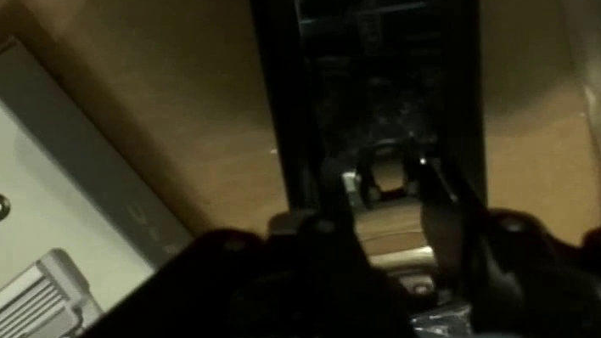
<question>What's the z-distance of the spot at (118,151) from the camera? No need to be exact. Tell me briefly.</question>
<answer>The camera is separated from the spot at (118,151) by 18 centimeters.</answer>
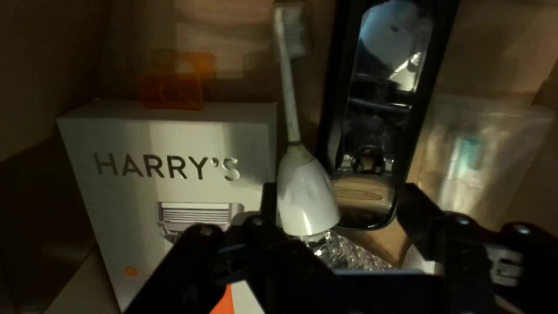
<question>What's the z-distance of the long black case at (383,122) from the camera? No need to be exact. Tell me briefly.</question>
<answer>The camera is separated from the long black case at (383,122) by 17 centimeters.</answer>
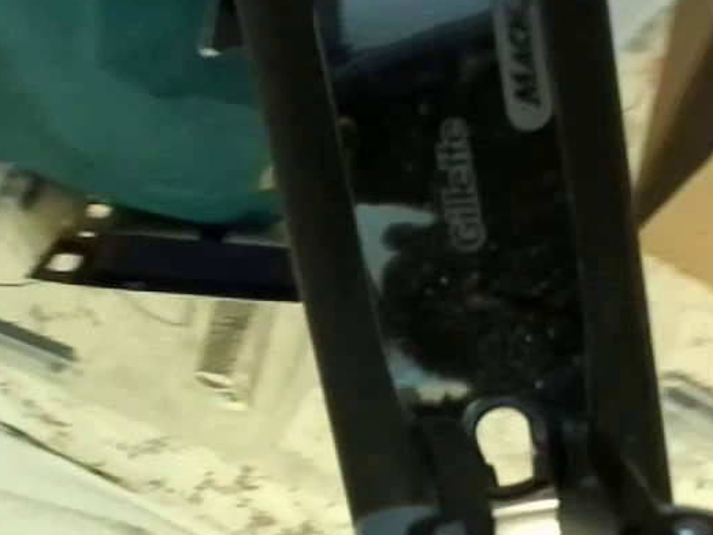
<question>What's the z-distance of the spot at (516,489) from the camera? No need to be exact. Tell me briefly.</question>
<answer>The camera is separated from the spot at (516,489) by 17 centimeters.</answer>
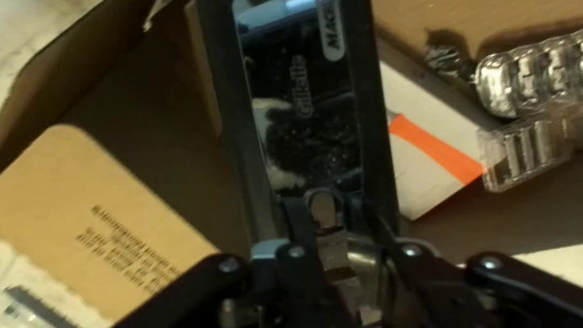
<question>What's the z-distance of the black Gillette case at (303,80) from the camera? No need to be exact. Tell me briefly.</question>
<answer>The camera is separated from the black Gillette case at (303,80) by 17 centimeters.</answer>
